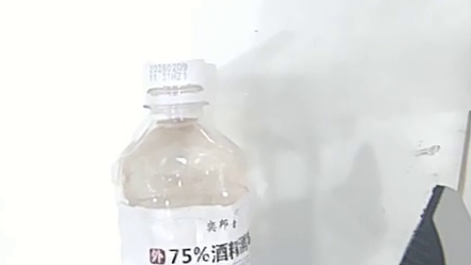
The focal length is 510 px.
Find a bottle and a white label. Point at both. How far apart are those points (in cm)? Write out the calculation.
Bottle: at (181, 178), depth ~ 21.4 cm
White label: at (186, 261), depth ~ 21.5 cm
Offset across the image ~ 3.5 cm
Depth offset = 21.5 - 21.4 = 0.1 cm
Straight-line distance = sqrt(offset across the image**2 + depth offset**2) = sqrt(3.5**2 + 0.1**2) = 3.5 cm
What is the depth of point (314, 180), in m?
0.282
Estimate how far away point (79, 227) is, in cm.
29.5
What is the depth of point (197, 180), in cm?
21.5
